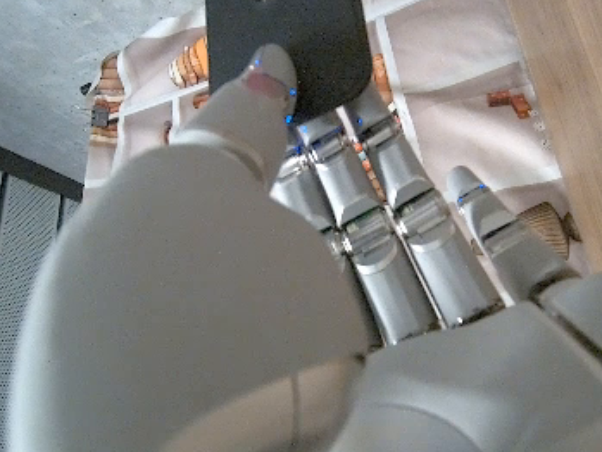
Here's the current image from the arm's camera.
distance camera point <566, 81>
A: 8 inches B: 16 inches

B

What is the direct line distance between point <157, 85> and point <473, 137>?
A: 57 inches B: 119 inches C: 13 inches D: 27 inches

D

What's the depth to point <387, 150>?
A: 5 inches B: 3 inches

A

If you measured straight from point <444, 173> to point <14, 166> with a ruler, what would you get?
A: 41 inches B: 59 inches

B

Which of point <332, 25> and point <473, 137> is the camera farther from?
A: point <332, 25> B: point <473, 137>

B

